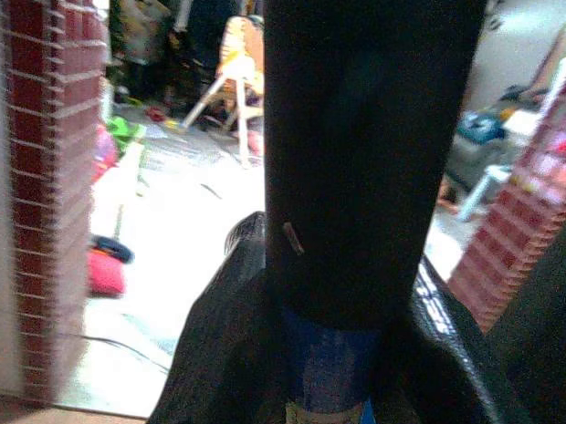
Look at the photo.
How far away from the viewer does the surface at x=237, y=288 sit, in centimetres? approx. 6.1 cm
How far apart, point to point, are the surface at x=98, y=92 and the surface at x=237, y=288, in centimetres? approx. 75.1 cm
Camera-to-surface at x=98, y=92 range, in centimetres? approx. 68.8 cm
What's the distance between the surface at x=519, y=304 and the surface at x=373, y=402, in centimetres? approx. 89.0 cm
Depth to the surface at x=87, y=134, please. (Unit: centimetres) approx. 68.3 cm
